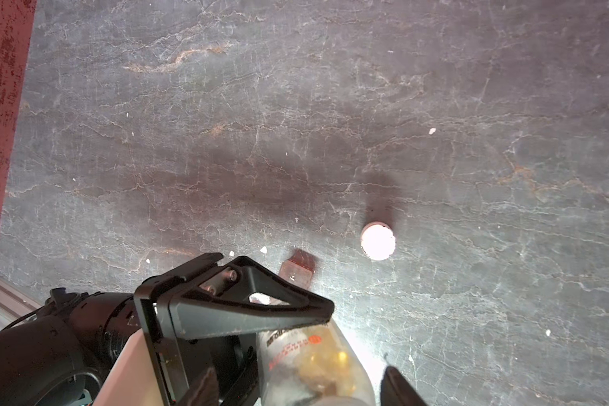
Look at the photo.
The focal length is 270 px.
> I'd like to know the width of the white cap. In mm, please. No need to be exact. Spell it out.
thirty-one millimetres
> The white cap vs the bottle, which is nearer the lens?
the bottle
